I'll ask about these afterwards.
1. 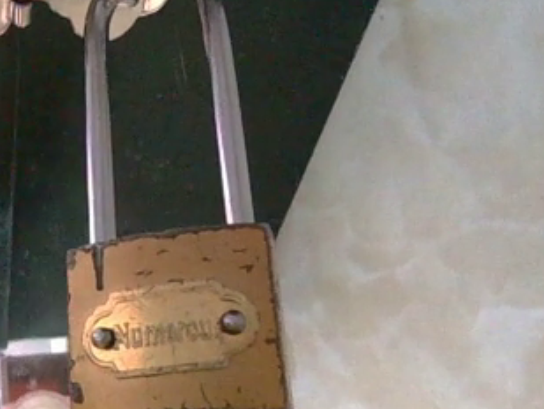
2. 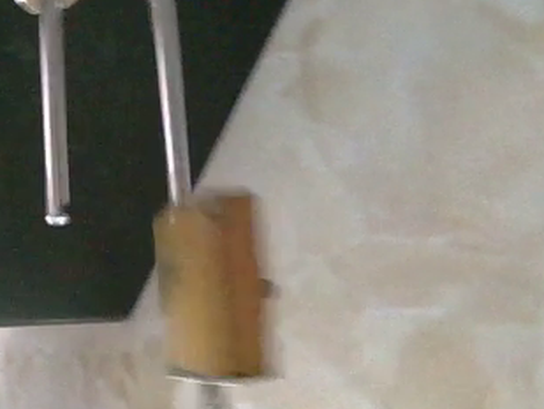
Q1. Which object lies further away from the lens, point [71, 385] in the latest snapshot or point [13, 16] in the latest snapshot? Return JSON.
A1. {"estimate": "point [71, 385] in the latest snapshot"}

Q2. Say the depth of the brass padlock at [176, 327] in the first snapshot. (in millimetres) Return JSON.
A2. {"estimate_mm": 85}

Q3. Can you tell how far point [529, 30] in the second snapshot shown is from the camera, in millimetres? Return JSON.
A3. {"estimate_mm": 115}

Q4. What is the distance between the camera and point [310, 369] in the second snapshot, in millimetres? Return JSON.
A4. {"estimate_mm": 151}

